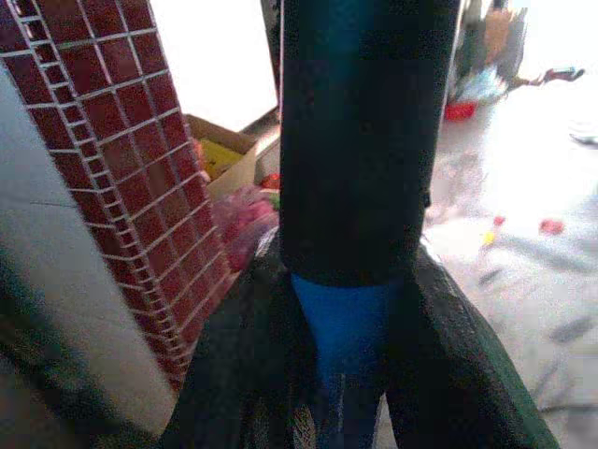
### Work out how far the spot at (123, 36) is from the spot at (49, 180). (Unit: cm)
I get 19.2 centimetres.

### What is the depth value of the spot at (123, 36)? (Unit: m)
I'd estimate 0.434 metres.

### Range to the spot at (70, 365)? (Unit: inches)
34.1 inches or so.

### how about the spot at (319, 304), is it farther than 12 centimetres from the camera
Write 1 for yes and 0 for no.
0

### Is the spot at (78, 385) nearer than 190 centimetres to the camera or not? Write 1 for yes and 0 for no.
1

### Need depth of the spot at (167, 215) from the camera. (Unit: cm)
The spot at (167, 215) sits about 52.4 centimetres away.

